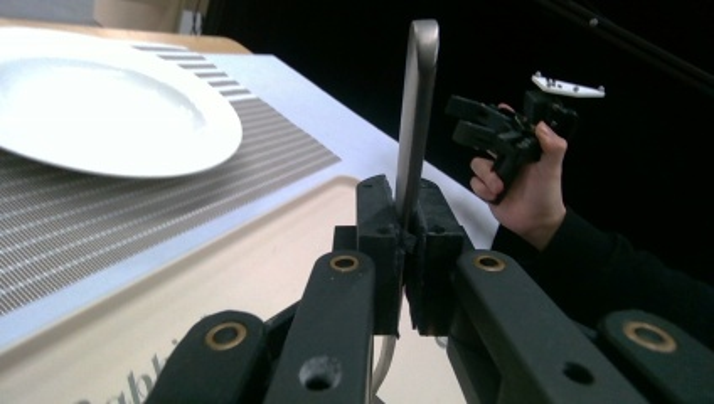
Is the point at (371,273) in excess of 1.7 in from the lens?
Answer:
yes
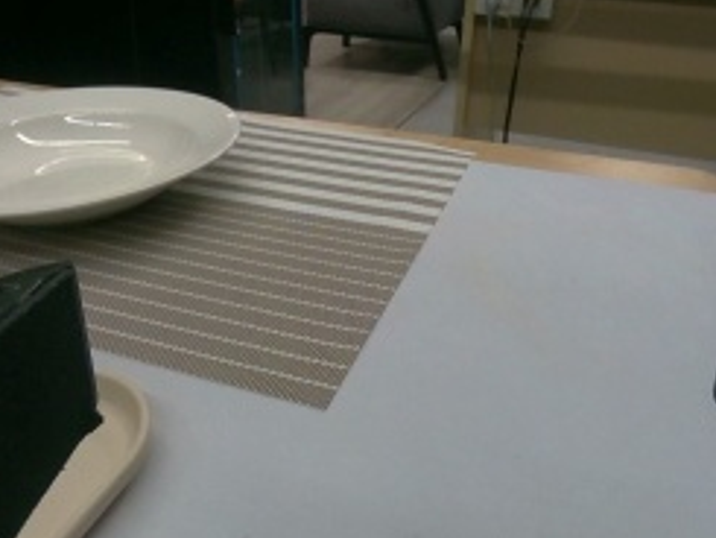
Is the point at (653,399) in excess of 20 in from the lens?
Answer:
no
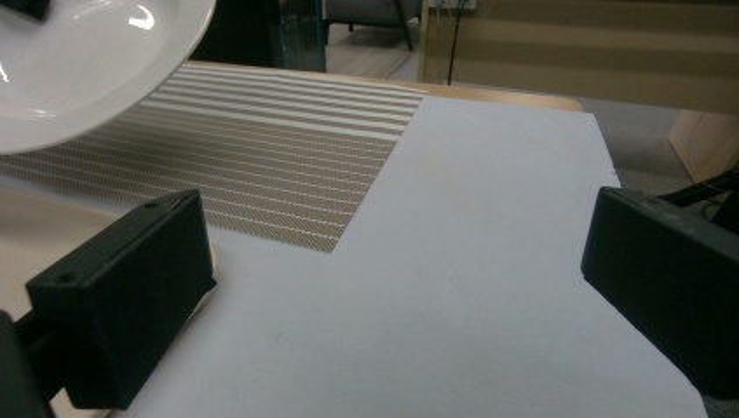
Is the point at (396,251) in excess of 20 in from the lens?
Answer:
no
